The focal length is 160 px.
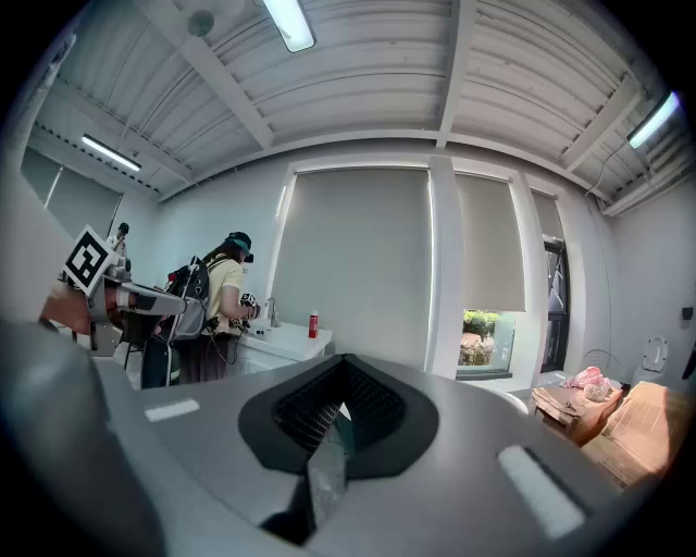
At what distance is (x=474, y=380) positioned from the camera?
1.15 m

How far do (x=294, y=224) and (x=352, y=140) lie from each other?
3.761ft

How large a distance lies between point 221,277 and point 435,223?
1.65m

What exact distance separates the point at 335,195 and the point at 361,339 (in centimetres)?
145.5

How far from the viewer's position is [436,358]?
1.07 meters

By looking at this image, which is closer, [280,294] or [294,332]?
[294,332]

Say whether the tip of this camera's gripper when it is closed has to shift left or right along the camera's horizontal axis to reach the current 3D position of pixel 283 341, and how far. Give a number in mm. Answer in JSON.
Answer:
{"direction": "left", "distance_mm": 403}

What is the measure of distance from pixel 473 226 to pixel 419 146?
982mm

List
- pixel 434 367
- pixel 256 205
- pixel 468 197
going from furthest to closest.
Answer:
pixel 256 205, pixel 468 197, pixel 434 367

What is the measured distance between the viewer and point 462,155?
1238mm

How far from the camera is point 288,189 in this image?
168.9 cm

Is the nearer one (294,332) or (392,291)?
(294,332)

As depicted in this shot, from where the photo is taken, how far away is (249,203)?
5.576 feet

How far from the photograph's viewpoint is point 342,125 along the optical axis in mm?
1351

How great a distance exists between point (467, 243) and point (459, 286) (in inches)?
19.08

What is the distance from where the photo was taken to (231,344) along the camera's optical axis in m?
0.84

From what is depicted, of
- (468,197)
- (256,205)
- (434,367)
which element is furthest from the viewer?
(256,205)

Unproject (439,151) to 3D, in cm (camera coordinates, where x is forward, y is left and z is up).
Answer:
(129.3, -94.2, 124.7)

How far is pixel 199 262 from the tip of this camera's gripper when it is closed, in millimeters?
1033

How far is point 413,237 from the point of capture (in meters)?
1.41

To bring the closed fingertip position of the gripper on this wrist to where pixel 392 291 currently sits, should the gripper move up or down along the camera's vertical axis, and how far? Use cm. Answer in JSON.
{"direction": "down", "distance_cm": 8.6}

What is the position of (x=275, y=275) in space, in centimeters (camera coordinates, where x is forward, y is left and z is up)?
(161.6, 73.6, -1.0)

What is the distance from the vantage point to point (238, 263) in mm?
863

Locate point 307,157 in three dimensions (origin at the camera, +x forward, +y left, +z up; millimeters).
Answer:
(1609, 452, 1345)

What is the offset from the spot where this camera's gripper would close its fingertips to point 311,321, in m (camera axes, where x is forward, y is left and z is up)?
(1.123, 0.267, -0.309)

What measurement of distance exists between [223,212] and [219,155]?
85.9 cm

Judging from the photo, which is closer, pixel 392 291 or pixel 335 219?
pixel 392 291
